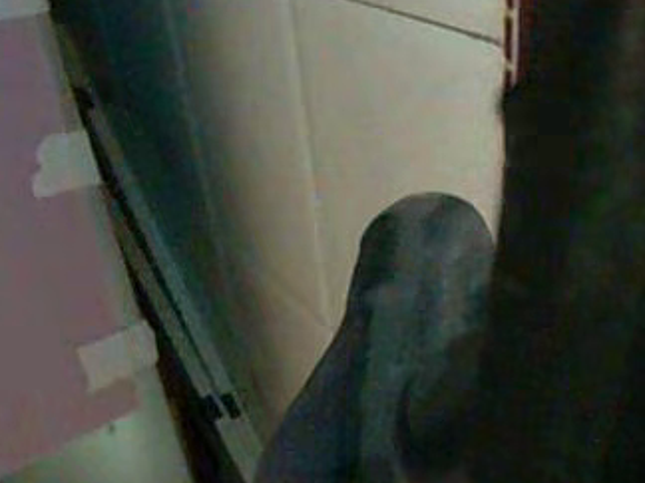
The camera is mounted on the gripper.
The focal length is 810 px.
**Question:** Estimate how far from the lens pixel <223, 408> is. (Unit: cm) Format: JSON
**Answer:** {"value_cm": 84.6}

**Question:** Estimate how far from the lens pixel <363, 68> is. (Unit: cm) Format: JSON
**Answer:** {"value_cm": 41.4}

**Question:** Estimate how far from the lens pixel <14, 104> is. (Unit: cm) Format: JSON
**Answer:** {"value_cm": 48.1}

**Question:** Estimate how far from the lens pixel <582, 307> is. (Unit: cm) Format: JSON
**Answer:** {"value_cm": 5.3}

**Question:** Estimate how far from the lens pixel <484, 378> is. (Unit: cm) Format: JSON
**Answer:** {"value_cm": 5.9}

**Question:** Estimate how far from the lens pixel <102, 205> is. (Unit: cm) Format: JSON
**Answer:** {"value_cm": 53.8}

